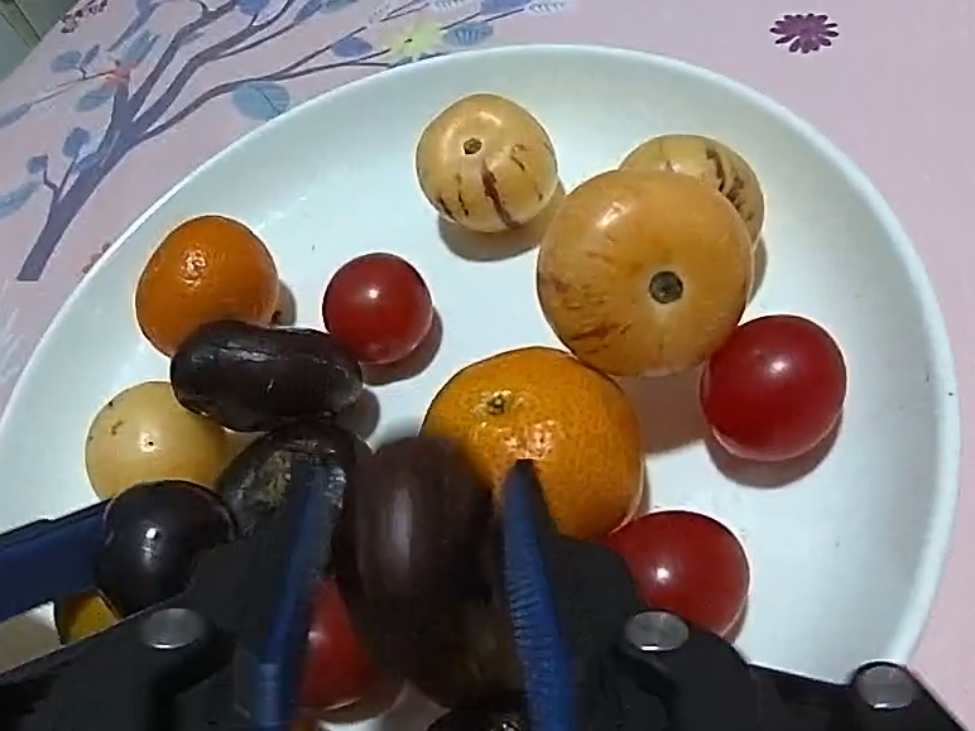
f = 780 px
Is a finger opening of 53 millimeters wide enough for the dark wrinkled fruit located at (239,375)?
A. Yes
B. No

A

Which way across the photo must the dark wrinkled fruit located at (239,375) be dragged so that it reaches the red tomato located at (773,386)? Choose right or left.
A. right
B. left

A

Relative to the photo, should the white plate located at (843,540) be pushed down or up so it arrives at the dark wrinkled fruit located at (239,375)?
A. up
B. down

A

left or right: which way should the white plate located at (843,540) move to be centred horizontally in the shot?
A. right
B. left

B

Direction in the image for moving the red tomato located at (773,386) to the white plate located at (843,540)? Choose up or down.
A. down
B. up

A

